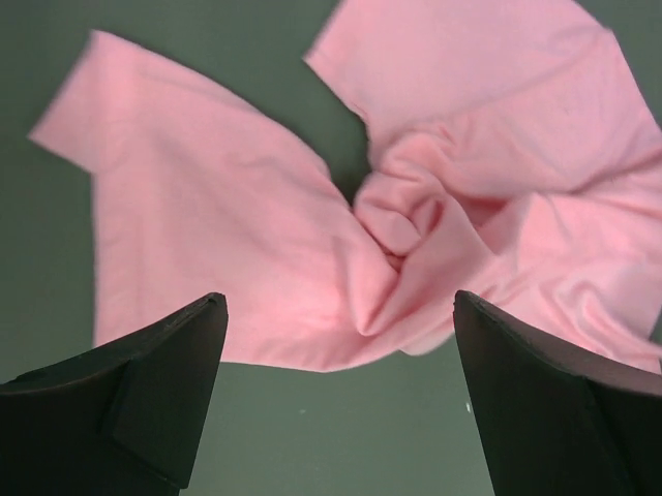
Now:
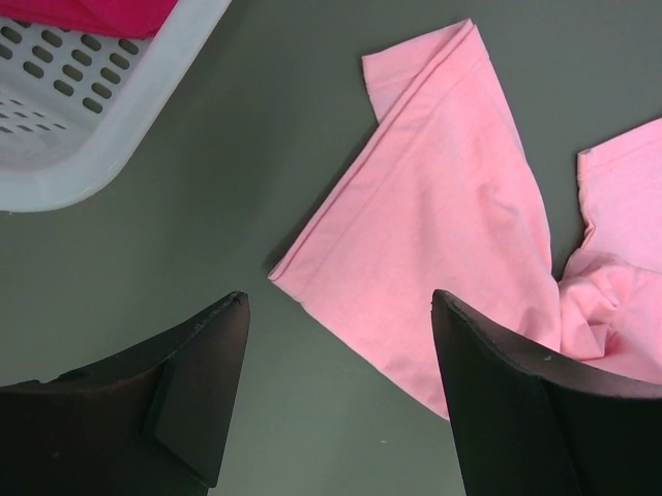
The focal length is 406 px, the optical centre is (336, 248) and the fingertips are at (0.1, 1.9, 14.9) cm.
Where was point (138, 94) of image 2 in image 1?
out of view
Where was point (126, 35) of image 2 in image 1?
out of view
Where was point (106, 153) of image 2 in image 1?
out of view
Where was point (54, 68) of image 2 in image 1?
out of view
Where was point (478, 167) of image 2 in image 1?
[210, 147]
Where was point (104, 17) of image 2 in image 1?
out of view
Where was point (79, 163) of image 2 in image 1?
out of view
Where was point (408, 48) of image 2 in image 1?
[67, 99]
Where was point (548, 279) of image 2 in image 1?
[332, 205]
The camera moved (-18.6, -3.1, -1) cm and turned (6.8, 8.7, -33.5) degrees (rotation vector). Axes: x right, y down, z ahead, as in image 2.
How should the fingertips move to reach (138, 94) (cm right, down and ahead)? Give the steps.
Same point in image 1: out of view, so can't triangulate
Depth ≈ 13.5 cm
Right of the camera = (x - centre x) * depth / focal length = (138 - 336) * 13.5 / 406 = -6.6 cm
Down from the camera = (y - centre y) * depth / focal length = (94 - 248) * 13.5 / 406 = -5.1 cm
From the fingertips = (right, down, depth) - fingertips = (-6.6, -5.1, 13.5) - (0.1, 1.9, 14.9) = (-6.7, -7.0, -1.4) cm
Between the fingers? no
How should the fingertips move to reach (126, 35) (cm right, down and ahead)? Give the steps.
Same point in image 1: out of view, so can't triangulate
Depth ≈ 20.5 cm
Right of the camera ≈ -10.8 cm
Down from the camera ≈ -10.9 cm
From the fingertips = (right, down, depth) - fingertips = (-10.8, -10.9, 20.5) - (0.1, 1.9, 14.9) = (-10.9, -12.8, 5.6) cm
Between the fingers? no
